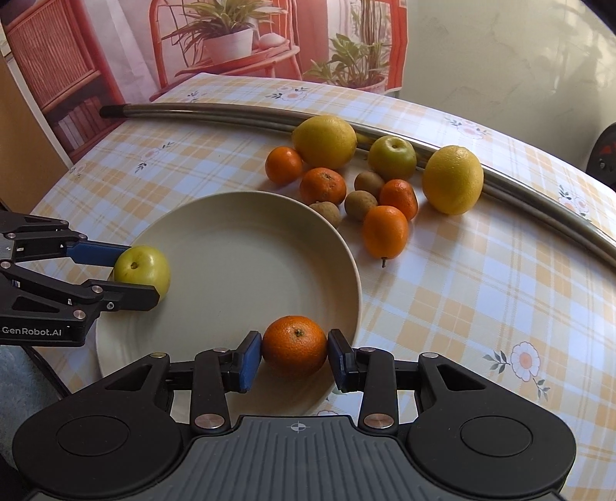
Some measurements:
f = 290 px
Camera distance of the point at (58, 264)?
259 millimeters from the camera.
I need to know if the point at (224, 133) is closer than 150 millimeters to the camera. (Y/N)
N.
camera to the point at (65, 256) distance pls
It's about 165 millimeters away.
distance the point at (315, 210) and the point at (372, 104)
Around 257 millimeters, point to point.
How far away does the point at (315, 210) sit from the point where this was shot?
About 223 millimeters from the camera.
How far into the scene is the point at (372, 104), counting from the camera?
I'd estimate 361 millimeters.
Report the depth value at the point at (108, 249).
That's 187 millimeters.
